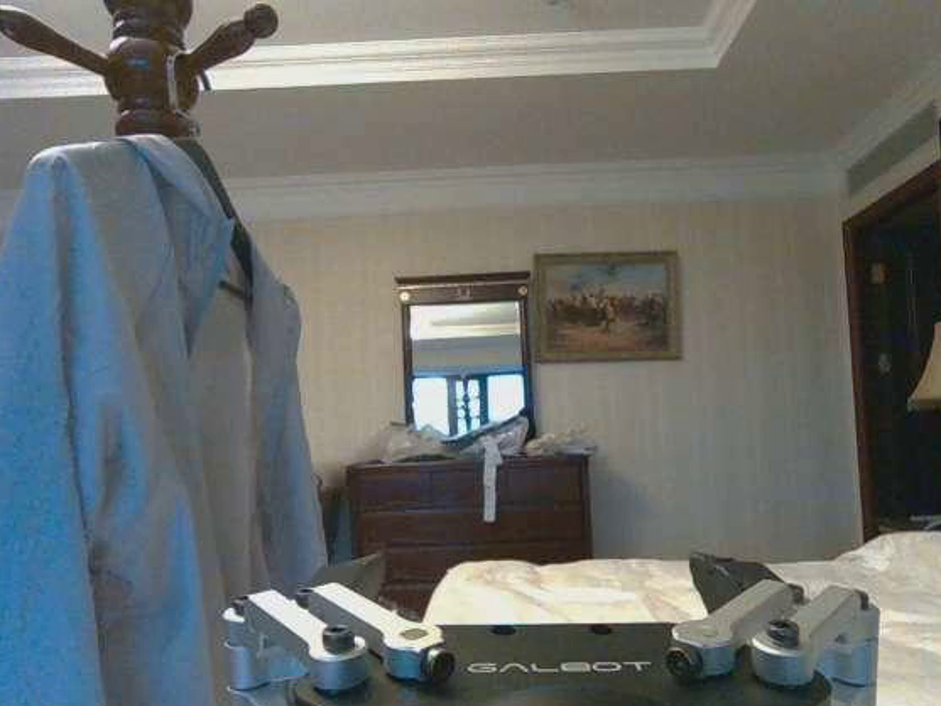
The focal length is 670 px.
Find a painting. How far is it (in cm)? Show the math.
Location: (607, 304)
Opposite edges: (537, 308), (680, 305)
Size in the image = sqrt((680 - 537)^2 + (308 - 305)^2) = 143 px
Real size ≈ 81.2 cm
Distance = focal length * real size / size in the image = 670 * 81.2 / 143 = 380.4 cm
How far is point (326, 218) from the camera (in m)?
3.784
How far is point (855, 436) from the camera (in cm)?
372.4
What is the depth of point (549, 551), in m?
3.217
